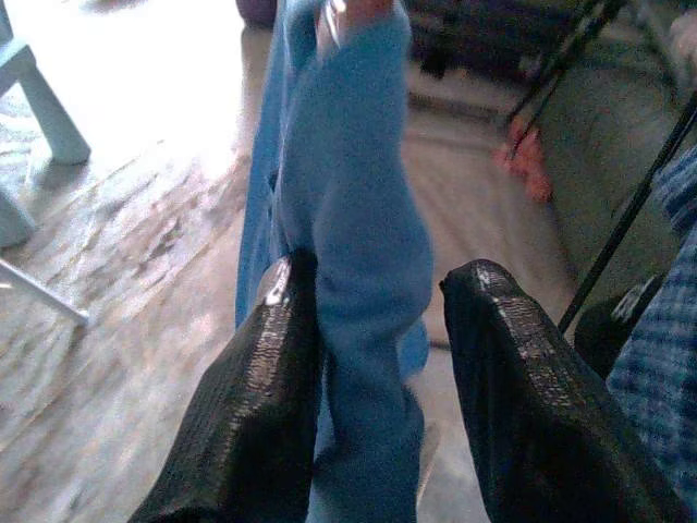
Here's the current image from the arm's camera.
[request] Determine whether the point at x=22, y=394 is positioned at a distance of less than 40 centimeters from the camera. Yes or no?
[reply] no
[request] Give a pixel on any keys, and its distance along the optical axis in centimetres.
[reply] not in the image
